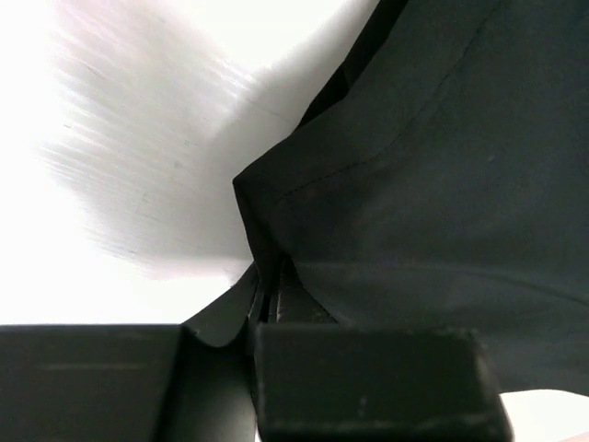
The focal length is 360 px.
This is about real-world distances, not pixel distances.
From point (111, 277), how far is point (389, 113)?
0.415 feet

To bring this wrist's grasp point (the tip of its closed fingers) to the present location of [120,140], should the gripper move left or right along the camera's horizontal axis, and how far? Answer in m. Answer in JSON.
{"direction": "left", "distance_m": 0.044}

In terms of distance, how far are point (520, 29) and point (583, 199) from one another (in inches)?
3.11

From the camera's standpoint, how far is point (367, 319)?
17.1 centimetres

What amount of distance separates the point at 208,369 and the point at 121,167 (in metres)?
0.088

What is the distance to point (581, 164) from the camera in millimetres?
124

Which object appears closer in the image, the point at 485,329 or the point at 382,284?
the point at 382,284

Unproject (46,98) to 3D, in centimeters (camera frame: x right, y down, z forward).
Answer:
(-6.4, -3.4, 9.5)

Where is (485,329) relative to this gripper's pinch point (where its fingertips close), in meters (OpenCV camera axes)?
(0.110, 0.039, 0.041)

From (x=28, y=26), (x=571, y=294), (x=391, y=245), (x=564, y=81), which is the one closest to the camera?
(x=28, y=26)

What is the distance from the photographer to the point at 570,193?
0.133 metres

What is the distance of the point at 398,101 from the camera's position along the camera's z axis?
104 millimetres

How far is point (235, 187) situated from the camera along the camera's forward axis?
11.6cm

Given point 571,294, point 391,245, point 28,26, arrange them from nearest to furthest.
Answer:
point 28,26 → point 391,245 → point 571,294

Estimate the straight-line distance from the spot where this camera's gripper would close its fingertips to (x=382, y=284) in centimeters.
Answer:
4.9

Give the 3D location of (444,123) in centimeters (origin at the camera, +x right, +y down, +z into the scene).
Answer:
(4.7, -3.0, 10.8)

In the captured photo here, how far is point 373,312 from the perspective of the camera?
169 millimetres

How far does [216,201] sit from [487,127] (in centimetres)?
9.1

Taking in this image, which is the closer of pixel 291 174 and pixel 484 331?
pixel 291 174

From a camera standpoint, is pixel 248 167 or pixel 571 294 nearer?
pixel 248 167

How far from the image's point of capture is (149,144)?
0.109 metres

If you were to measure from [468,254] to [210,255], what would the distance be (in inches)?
4.19

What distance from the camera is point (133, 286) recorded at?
0.158 metres

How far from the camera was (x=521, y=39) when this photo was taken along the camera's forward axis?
9.4 cm

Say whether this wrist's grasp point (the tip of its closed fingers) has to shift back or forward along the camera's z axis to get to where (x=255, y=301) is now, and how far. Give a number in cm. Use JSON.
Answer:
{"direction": "back", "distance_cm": 5.4}

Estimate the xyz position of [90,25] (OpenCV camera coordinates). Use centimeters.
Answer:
(-4.6, -4.7, 8.4)

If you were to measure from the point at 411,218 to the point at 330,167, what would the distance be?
36mm
